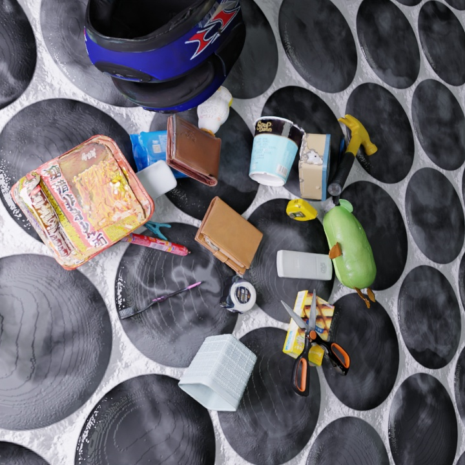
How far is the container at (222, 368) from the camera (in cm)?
107.4
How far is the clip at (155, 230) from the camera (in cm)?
108.6
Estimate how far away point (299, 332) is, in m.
1.24
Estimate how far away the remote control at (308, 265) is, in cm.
128.8
